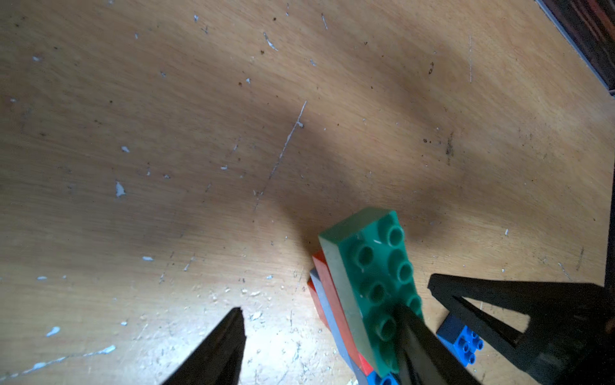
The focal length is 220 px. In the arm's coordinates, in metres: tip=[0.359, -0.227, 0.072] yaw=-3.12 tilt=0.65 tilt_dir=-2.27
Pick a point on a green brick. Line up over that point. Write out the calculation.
Green brick: at (370, 266)
Going straight down, the gripper lands at: (274, 272)
Gap right in the image ~ 0.016 m
Gap up in the image ~ 0.024 m
Image right, in the arm's axes = (cos(yaw), sin(yaw)) = (cos(-3.12), sin(-3.12)) = (-1.000, -0.022)
Image up, in the arm's axes = (-sin(yaw), cos(yaw)) = (0.022, -1.000)
Move = gap right * image right + gap up * image up = 0.016 * (-1.000, -0.022) + 0.024 * (0.022, -1.000) = (-0.015, -0.024) m
New position = tip + move = (0.359, -0.227) + (-0.015, -0.024) = (0.344, -0.251) m
Distance to move = sqrt((-0.015)**2 + (-0.024)**2) = 0.028 m
Already lined up (within 0.02 m)? 0.028 >= 0.02, so no
